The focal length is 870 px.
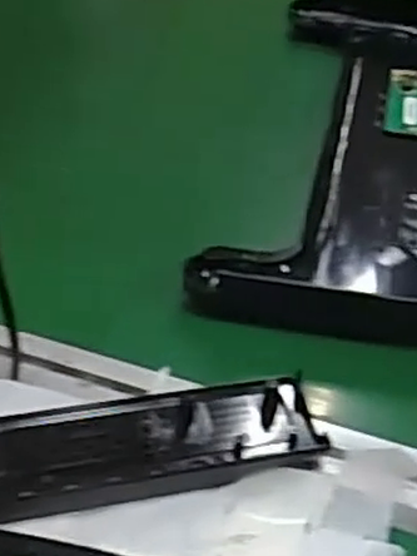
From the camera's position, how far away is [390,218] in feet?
2.090

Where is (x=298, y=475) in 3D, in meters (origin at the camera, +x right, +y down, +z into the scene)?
(0.047, 0.103, 0.447)

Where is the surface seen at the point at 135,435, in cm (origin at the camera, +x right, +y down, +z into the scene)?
(-3.9, 8.6, 47.7)

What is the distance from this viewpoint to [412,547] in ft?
1.376

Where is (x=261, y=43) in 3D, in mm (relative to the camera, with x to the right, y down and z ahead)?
(57, -250, 935)

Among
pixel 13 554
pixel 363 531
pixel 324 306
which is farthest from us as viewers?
pixel 324 306

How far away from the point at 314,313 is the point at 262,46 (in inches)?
17.85

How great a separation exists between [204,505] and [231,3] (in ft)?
2.166

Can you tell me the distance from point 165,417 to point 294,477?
0.083 m

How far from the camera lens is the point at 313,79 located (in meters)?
0.894

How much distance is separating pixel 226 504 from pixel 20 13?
81.9cm

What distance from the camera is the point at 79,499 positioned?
0.440m

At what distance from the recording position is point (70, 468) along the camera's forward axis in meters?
0.455

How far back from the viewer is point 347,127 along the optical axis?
728mm

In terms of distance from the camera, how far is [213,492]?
445 millimetres

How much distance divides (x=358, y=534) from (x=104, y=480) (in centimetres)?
13.3

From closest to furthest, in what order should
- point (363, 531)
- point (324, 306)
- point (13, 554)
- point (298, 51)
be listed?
point (13, 554) < point (363, 531) < point (324, 306) < point (298, 51)

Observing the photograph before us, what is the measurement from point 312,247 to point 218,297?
79 millimetres

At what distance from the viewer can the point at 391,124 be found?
74.7 centimetres

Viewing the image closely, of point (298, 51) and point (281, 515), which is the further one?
point (298, 51)

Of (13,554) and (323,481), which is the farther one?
(323,481)

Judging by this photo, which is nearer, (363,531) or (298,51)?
(363,531)

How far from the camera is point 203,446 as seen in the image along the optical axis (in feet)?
1.540
